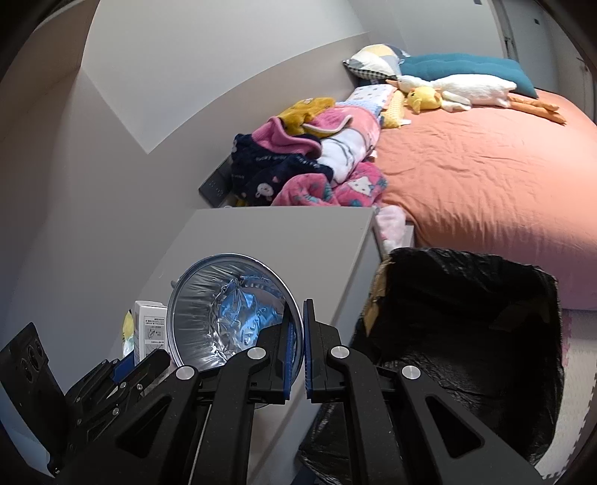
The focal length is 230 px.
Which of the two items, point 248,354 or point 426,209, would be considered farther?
point 426,209

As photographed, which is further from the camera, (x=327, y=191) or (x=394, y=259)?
(x=327, y=191)

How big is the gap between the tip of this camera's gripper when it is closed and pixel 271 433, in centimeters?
17.0

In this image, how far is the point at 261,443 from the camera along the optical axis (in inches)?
7.11

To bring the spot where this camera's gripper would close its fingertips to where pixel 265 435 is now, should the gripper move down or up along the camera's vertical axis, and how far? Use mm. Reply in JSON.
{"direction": "down", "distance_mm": 161}

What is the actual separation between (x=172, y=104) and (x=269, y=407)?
0.712m

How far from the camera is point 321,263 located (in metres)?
0.297

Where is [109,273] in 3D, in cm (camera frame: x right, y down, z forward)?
(-46.4, 5.4, 41.6)

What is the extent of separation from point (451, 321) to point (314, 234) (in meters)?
0.351

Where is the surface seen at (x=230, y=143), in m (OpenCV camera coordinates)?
(-0.222, -0.347, 0.657)

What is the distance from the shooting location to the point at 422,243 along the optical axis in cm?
66.6

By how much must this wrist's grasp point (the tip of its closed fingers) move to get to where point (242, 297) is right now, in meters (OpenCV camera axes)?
(-0.034, -0.010, 0.000)

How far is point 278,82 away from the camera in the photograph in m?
0.766

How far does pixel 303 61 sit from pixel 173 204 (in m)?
0.957

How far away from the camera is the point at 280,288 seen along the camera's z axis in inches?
4.09

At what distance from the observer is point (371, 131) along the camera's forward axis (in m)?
0.771

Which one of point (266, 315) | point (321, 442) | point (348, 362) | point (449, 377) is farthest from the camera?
point (449, 377)

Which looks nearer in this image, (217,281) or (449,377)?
(217,281)

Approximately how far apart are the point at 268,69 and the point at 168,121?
0.504 m

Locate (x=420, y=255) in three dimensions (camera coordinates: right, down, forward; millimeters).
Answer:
(199, 7, 340)

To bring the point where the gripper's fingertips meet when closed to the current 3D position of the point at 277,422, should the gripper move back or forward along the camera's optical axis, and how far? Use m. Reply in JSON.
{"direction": "forward", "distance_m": 0.063}

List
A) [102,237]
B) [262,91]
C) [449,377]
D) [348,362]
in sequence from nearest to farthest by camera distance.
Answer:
[348,362] < [449,377] < [102,237] < [262,91]

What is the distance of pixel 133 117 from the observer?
0.391 meters

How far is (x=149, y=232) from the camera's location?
50.0 centimetres

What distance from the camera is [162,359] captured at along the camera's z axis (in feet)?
0.466

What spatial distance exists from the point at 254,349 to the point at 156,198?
577 mm

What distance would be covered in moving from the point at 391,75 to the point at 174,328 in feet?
5.700
